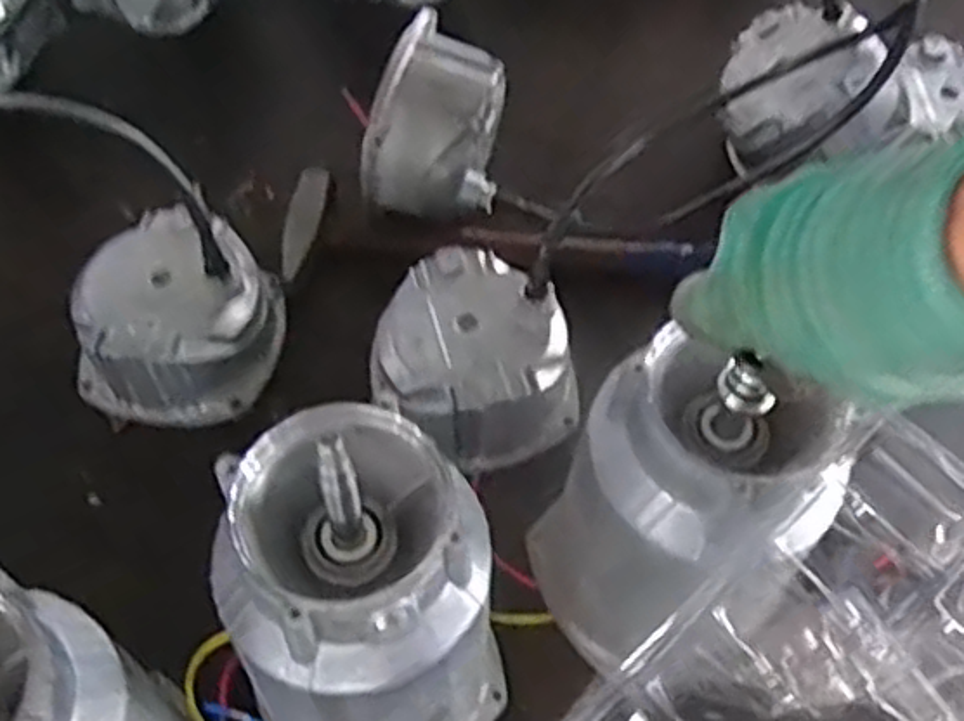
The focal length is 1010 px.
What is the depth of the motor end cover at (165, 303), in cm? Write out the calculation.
Edge pixels: (178, 203), (178, 427)
Actual span ≈ 14.8 cm
Span in the image = 427 - 203 = 224 px
Distance from the camera = focal length * actual span / span in the image = 1010 * 14.8 / 224 = 66.7 cm
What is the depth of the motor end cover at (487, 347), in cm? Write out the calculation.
Edge pixels: (473, 247), (473, 476)
Actual span ≈ 14.6 cm
Span in the image = 476 - 247 = 229 px
Distance from the camera = focal length * actual span / span in the image = 1010 * 14.6 / 229 = 64.4 cm
